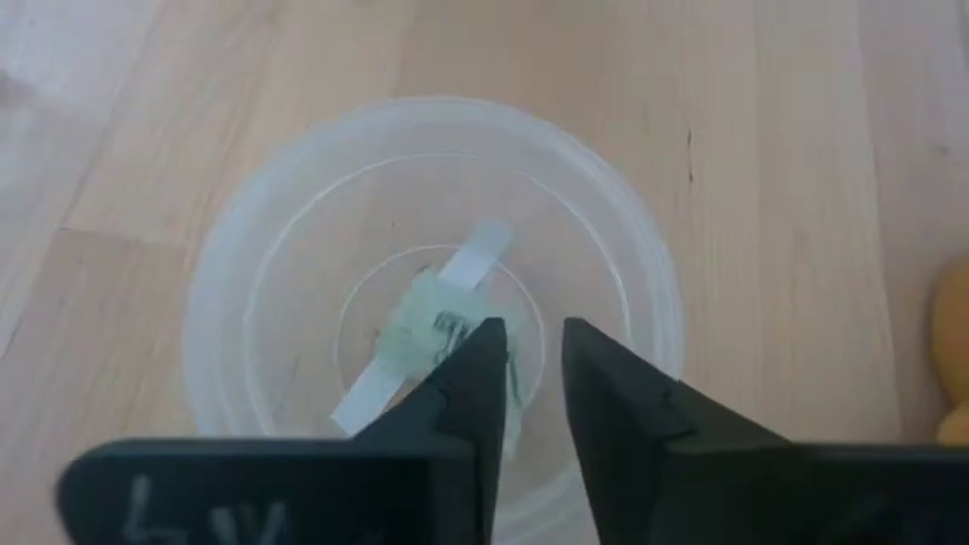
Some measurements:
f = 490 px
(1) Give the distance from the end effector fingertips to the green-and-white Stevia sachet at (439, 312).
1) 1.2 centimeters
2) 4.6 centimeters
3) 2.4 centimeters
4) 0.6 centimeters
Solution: 2
